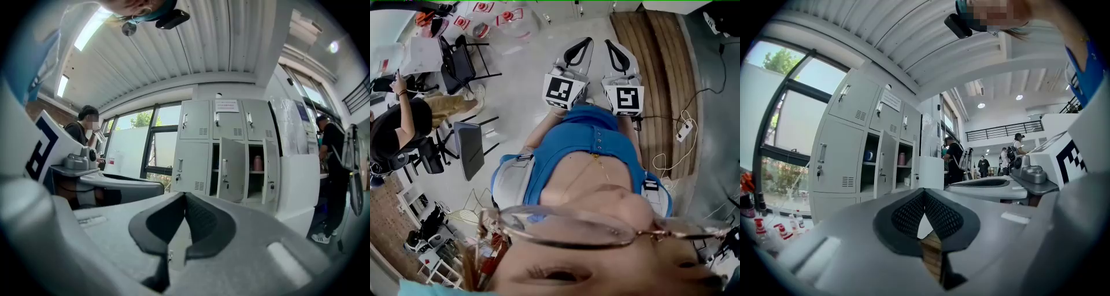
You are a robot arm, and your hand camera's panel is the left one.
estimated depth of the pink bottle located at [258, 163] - 24.2 in.
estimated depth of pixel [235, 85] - 50.2 in.
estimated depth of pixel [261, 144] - 22.8 in.
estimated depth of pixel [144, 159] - 65.2 in.
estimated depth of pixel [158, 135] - 72.2 in.
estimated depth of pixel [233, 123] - 26.9 in.
